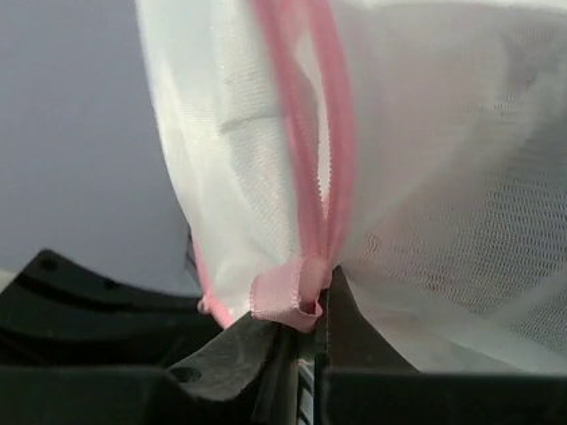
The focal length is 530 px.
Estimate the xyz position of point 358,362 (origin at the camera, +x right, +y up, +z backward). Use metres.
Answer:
(0.011, -0.022, -0.079)

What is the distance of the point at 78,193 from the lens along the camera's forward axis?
738 millimetres

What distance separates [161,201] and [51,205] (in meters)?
0.141

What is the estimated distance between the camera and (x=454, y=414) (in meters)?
0.031

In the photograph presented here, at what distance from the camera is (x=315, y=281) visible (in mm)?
125

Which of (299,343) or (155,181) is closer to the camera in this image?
(299,343)

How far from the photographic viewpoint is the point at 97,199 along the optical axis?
750 millimetres

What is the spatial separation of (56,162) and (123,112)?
0.353 ft

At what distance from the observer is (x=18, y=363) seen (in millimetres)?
253

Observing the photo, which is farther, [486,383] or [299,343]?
[299,343]

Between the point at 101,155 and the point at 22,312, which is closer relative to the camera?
the point at 22,312

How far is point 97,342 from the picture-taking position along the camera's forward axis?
0.828 feet

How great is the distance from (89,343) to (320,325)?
0.185 m

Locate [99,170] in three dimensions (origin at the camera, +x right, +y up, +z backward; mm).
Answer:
(-247, 57, -740)

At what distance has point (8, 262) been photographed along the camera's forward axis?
0.729 meters

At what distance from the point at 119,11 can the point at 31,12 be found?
100 millimetres

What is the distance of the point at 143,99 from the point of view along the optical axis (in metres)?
0.735
